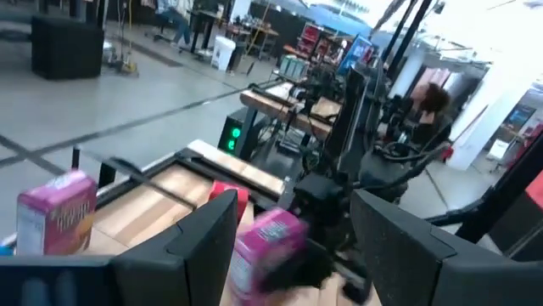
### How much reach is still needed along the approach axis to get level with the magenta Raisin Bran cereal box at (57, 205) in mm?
Roughly 179 mm.

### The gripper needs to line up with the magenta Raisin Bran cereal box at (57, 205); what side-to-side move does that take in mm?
About 261 mm to the left.

